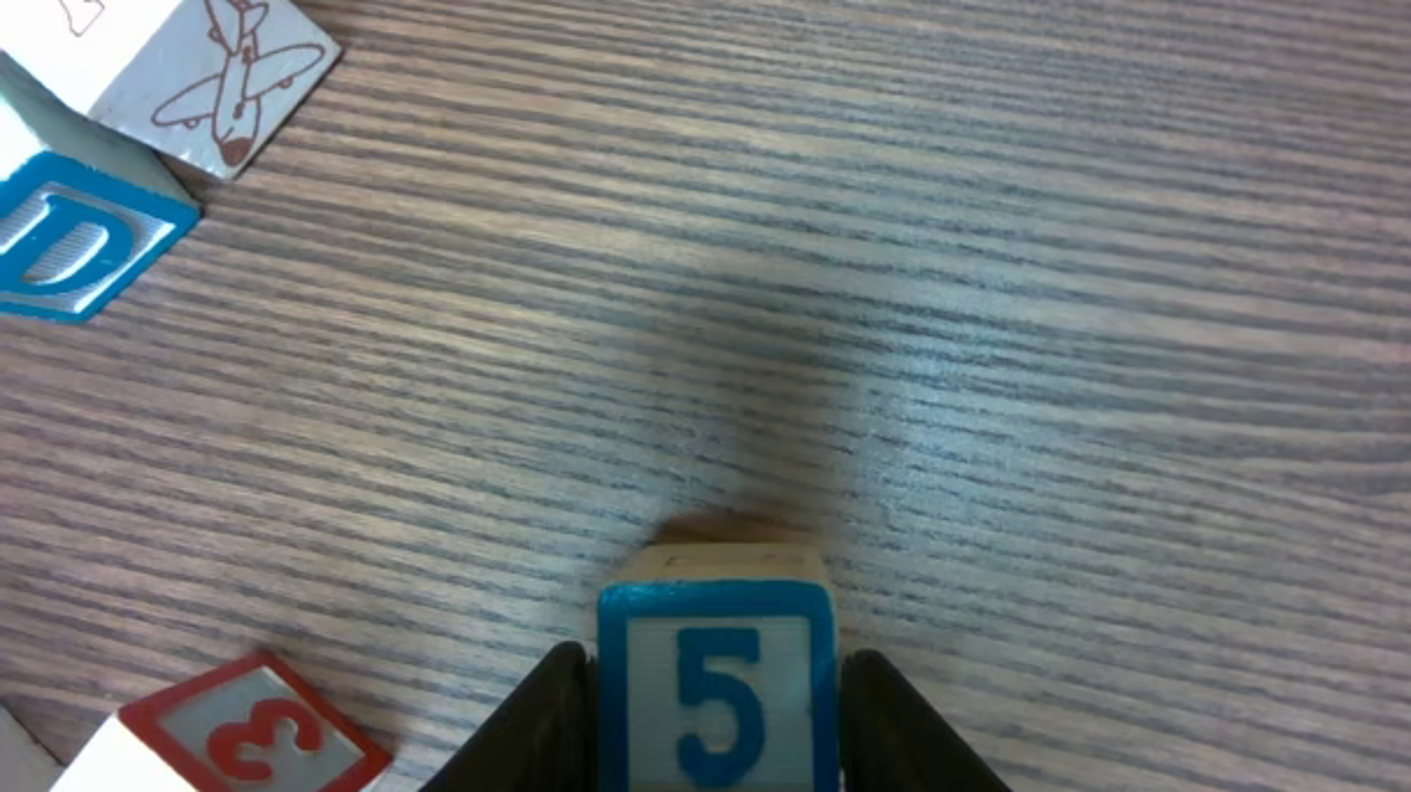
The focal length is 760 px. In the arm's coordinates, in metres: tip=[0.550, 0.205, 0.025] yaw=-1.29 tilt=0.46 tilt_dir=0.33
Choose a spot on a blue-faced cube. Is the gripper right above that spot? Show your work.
Blue-faced cube: at (714, 609)
Where the gripper would land: (735, 686)
Error right in the picture ≈ -0.002 m
Error up in the picture ≈ 0.011 m
Picture right, in the arm's axes = (cos(yaw), sin(yaw)) = (cos(-1.29), sin(-1.29)) = (0.277, -0.961)
Picture up, in the arm's axes = (-sin(yaw), cos(yaw)) = (0.961, 0.277)
Move = error right × picture right + error up × picture up = -0.002 × (0.277, -0.961) + 0.011 × (0.961, 0.277) = (0.010, 0.005) m
New position = tip + move = (0.550, 0.205) + (0.010, 0.005) = (0.560, 0.210) m
Length of the move = √(0.010² + 0.005²) = 0.011 m
Lined up (within 0.02 m)? 0.011 < 0.02, so yes
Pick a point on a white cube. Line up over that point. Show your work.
White cube: at (189, 68)
Where the gripper would land: (735, 686)
Error right in the picture ≈ -0.080 m
Error up in the picture ≈ 0.084 m
Picture right, in the arm's axes = (cos(yaw), sin(yaw)) = (cos(-1.29), sin(-1.29)) = (0.277, -0.961)
Picture up, in the arm's axes = (-sin(yaw), cos(yaw)) = (0.961, 0.277)
Move = error right × picture right + error up × picture up = -0.080 × (0.277, -0.961) + 0.084 × (0.961, 0.277) = (0.059, 0.100) m
New position = tip + move = (0.550, 0.205) + (0.059, 0.100) = (0.609, 0.305) m
Length of the move = √(0.059² + 0.100²) = 0.116 m
Lined up to begin with (within 0.02 m)? 0.116 ≥ 0.02, so no
